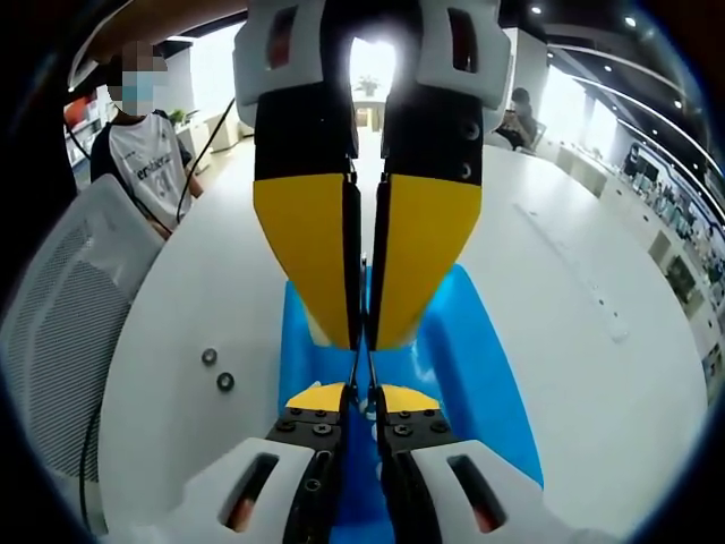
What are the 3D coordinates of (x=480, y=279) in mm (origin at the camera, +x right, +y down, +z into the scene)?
(118, 2, 226)

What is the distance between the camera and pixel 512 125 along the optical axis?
5.008 feet

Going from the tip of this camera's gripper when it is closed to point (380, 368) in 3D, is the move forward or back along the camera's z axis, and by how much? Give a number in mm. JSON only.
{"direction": "forward", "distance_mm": 35}

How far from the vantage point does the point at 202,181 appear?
2.205 metres

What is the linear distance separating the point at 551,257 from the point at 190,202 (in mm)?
1066

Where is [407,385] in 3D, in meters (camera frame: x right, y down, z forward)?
(0.029, 0.075, 0.151)

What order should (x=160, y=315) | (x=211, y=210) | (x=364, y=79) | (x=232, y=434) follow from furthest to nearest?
(x=364, y=79) → (x=211, y=210) → (x=160, y=315) → (x=232, y=434)

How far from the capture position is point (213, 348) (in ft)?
0.536

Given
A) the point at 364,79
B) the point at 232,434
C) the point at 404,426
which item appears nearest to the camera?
the point at 404,426

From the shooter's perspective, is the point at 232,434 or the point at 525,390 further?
the point at 525,390

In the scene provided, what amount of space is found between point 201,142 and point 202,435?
3.743 metres

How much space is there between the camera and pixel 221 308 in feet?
0.628

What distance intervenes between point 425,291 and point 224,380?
16.7 cm

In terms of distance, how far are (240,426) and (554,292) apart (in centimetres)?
32.8

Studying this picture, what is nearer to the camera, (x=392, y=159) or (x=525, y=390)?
(x=392, y=159)

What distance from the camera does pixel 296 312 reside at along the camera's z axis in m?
0.141

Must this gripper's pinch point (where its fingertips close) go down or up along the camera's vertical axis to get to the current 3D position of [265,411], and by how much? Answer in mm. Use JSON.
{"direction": "down", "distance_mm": 30}

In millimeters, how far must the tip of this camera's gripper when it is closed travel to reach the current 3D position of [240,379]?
100

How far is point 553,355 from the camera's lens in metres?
0.162

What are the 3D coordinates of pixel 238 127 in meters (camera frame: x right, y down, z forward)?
(-2.283, -2.690, 3.251)

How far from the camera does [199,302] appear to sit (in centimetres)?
19.5

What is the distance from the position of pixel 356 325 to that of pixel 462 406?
124mm

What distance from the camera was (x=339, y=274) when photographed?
0.182 feet

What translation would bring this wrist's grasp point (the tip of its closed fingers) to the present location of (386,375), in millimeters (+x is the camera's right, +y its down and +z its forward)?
(11, 7, 31)

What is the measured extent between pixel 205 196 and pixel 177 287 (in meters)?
0.236

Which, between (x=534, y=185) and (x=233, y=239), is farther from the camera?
(x=534, y=185)

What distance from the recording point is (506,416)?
9.9 centimetres
